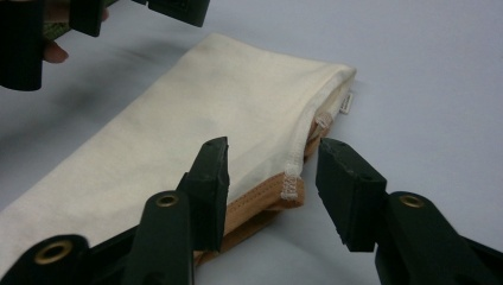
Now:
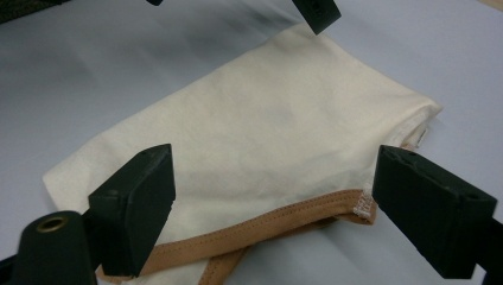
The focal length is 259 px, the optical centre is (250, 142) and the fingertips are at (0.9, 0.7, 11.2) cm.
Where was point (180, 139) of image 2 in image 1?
[98, 182]
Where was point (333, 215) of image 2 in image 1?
[264, 208]
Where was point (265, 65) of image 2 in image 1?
[178, 86]
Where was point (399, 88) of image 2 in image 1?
[311, 64]
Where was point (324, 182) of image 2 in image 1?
[247, 177]
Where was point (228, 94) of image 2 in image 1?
[145, 123]
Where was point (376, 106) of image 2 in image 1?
[293, 87]
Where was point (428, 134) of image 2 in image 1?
[354, 98]
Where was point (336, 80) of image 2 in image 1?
[251, 76]
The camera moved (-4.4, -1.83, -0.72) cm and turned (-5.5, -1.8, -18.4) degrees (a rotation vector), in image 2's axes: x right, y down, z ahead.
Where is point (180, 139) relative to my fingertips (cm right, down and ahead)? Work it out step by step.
Match in image 1: (98, 182)
Lens distortion: small
Corrected for the turn = (98, 182) rotated by (5.5, 1.8, 18.4) degrees = (108, 109)
Disparity in x = 108 − 180 = -72 px
Pixels from centre = 108 − 250 = -142 px
Depth = (focal length × move right − pixels from centre × move ahead) / disparity = (259 × (-4.4) − (-142) × (-0.72)) / (-72) = (-1139.6 − 102.24) / (-72) = -1241.84 / (-72) = 17.2 cm
Right of the camera = (x − centre x) × depth / focal length = (180 − 250) × 17.2 / 259 = -4.6 cm
Down from the camera = (y − centre y) × depth / focal length = (139 − 142) × 17.2 / 259 = -0.2 cm
From the fingertips = (right, down, depth) − fingertips = (-4.6, -0.2, 17.2) − (0.9, 0.7, 11.2) = (-5.5, -0.9, 6.0) cm
Is that point where the fingertips would close? no
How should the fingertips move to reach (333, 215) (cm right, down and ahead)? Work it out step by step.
Match in image 1: (264, 208)
Lens distortion: small
Corrected for the turn = (264, 208) rotated by (5.5, 1.8, 18.4) degrees = (254, 185)
Disparity in x = 254 − 333 = -79 px
Pixels from centre = 254 − 250 = 4 px
Depth = (focal length × move right − pixels from centre × move ahead) / disparity = (259 × (-4.4) − 4 × (-0.72)) / (-79) = (-1139.6 − (-2.88)) / (-79) = -1136.72 / (-79) = 14.4 cm
Right of the camera = (x − centre x) × depth / focal length = (333 − 250) × 14.4 / 259 = 4.6 cm
Down from the camera = (y − centre y) × depth / focal length = (215 − 142) × 14.4 / 259 = 4.1 cm
From the fingertips = (right, down, depth) − fingertips = (4.6, 4.1, 14.4) − (0.9, 0.7, 11.2) = (3.7, 3.4, 3.2) cm
Is that point where the fingertips would close? no
